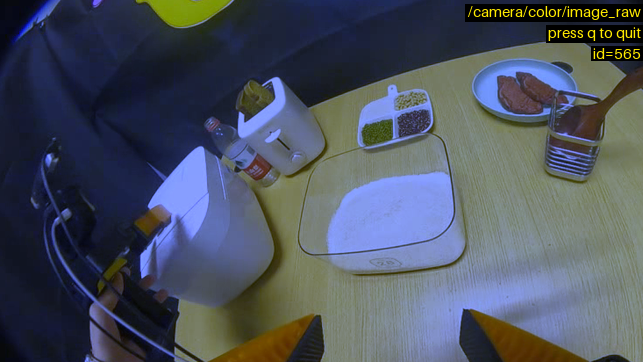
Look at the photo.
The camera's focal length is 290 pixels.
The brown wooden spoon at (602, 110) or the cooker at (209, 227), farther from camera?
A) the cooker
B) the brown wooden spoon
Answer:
A
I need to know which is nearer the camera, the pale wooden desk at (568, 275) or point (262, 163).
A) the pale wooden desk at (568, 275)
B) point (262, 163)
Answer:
A
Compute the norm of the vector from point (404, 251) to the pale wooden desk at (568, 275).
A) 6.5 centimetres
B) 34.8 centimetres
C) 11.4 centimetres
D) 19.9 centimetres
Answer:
D
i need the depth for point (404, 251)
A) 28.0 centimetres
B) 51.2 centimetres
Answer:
A
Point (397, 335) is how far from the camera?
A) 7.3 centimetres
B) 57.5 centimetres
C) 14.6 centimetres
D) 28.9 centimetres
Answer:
D
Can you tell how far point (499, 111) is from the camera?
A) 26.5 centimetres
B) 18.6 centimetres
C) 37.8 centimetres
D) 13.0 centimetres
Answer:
C
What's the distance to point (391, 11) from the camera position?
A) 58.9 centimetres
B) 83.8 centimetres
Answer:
A
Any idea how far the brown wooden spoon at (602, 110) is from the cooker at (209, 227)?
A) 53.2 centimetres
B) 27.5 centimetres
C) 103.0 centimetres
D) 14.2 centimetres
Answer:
A
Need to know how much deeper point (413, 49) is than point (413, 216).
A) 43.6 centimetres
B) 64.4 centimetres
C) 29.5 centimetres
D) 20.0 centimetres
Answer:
C
